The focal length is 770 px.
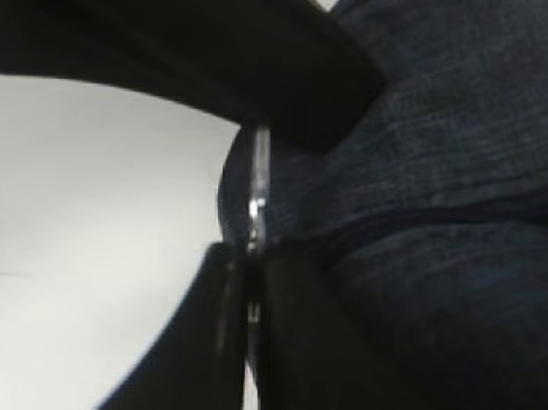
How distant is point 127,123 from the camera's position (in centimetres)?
36.9

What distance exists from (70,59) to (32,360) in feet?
0.586

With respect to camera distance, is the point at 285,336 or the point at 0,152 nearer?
the point at 285,336

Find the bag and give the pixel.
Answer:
[540, 92]

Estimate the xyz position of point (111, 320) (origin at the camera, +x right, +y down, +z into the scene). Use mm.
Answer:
(-65, 46, 314)

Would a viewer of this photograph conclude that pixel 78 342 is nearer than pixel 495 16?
No

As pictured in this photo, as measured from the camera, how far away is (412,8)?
158 millimetres

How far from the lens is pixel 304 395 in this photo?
0.079 meters

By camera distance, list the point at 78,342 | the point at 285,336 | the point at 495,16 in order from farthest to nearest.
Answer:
the point at 78,342, the point at 495,16, the point at 285,336

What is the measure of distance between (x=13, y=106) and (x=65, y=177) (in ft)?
0.184

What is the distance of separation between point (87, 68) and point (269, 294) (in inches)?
3.35

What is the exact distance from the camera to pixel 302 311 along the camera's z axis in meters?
0.095

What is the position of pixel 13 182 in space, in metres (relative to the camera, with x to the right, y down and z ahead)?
(-0.119, -0.011, 0.354)

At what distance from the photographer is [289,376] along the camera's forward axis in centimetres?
8.4

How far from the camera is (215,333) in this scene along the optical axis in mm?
90

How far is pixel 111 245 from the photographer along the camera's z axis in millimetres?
332

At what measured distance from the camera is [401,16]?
0.523 feet

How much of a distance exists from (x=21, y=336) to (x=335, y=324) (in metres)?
0.247
